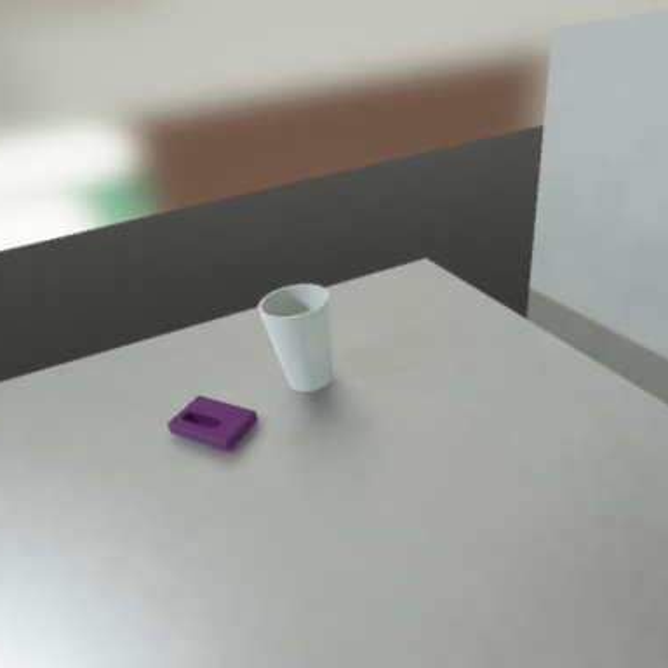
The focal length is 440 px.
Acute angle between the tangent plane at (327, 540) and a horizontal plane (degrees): 0
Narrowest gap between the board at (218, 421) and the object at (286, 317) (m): 0.055
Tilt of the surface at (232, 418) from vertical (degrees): 89
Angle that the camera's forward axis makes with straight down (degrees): 59
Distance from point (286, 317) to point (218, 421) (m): 0.131
